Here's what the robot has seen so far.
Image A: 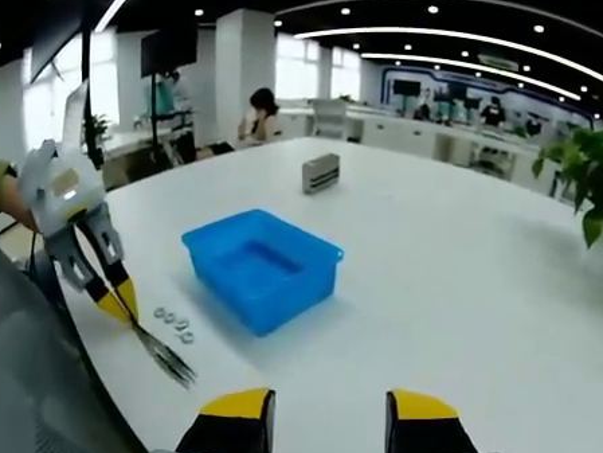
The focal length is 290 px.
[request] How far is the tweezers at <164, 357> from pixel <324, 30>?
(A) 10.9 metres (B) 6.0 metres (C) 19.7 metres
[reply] (B)
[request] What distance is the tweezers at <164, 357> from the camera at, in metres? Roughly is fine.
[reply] 0.2 metres
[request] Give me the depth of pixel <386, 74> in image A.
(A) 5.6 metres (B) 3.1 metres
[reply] (A)
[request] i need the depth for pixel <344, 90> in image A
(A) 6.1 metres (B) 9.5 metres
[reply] (A)
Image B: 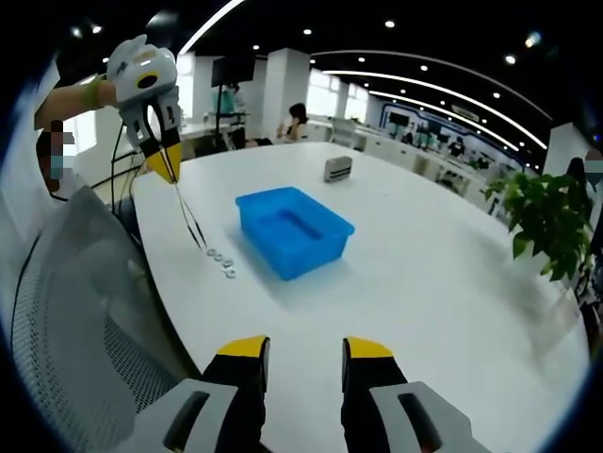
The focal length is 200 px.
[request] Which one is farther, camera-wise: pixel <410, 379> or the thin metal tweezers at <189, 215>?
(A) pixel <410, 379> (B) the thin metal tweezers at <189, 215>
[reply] (B)
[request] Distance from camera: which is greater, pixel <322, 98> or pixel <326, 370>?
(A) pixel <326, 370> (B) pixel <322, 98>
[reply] (B)
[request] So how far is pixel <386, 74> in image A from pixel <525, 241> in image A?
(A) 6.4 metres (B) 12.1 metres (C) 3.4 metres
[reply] (A)
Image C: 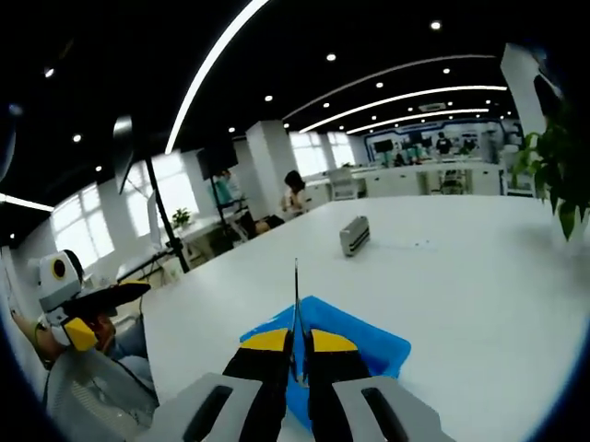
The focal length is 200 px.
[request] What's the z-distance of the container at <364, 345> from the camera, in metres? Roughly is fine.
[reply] 0.2 metres
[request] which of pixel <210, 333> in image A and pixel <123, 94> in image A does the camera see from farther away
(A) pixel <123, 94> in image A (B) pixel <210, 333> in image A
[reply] (A)
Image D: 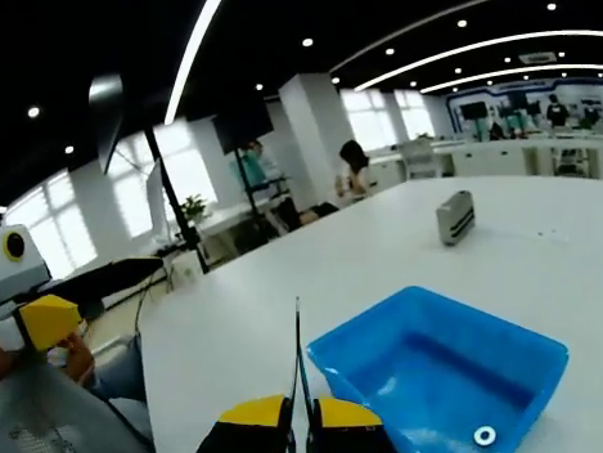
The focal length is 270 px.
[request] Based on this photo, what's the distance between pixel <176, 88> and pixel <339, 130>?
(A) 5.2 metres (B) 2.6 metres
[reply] (B)
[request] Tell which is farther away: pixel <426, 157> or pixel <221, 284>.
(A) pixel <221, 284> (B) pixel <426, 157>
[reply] (B)
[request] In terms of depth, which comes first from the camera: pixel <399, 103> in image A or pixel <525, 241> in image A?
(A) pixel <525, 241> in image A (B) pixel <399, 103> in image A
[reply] (A)
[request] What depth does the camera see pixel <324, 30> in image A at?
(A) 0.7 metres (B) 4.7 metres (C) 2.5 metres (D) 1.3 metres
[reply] (B)
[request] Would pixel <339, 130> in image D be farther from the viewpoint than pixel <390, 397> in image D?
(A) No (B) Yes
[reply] (B)
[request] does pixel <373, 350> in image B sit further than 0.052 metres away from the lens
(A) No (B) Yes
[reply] (B)
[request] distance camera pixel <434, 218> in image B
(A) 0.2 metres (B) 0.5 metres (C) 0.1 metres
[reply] (B)
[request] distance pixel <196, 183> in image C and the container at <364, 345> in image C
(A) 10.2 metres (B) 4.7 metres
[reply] (B)
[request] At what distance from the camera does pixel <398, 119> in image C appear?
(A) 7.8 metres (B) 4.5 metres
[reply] (B)
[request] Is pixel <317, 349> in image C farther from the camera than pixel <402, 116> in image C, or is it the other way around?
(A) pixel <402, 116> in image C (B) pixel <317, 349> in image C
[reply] (A)
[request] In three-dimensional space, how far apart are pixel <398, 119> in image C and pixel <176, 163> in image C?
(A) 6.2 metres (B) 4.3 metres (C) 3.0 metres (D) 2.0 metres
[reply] (A)
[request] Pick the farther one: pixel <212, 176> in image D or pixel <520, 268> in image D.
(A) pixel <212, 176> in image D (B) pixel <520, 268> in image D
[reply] (A)
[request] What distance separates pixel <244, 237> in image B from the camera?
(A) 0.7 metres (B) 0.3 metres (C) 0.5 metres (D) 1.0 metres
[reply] (B)
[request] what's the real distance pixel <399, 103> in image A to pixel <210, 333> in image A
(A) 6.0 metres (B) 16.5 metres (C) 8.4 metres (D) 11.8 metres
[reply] (A)
